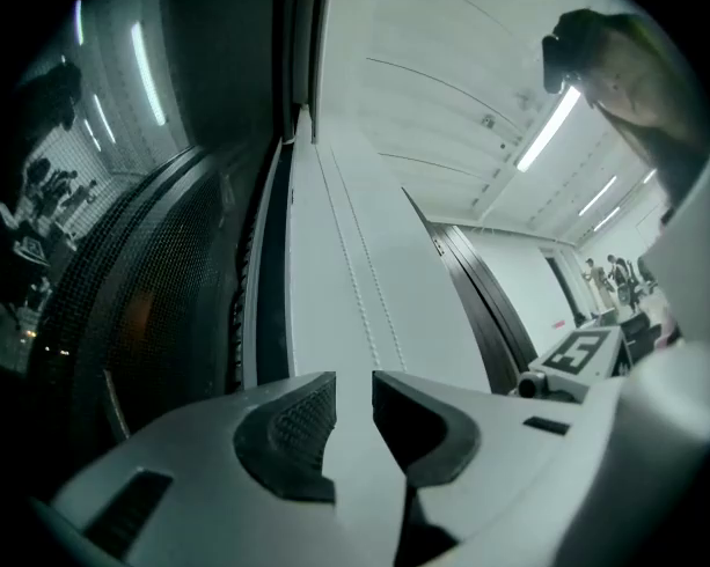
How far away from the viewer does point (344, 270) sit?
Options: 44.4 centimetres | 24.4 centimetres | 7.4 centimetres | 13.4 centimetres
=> 24.4 centimetres
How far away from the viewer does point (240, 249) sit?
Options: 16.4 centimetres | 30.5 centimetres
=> 16.4 centimetres
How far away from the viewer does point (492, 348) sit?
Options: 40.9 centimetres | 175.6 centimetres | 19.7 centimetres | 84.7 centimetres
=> 40.9 centimetres
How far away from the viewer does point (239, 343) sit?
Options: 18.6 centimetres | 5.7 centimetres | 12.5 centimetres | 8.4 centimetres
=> 12.5 centimetres
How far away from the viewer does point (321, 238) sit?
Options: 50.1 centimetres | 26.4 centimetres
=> 26.4 centimetres
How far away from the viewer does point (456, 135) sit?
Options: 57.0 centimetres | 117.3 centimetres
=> 117.3 centimetres
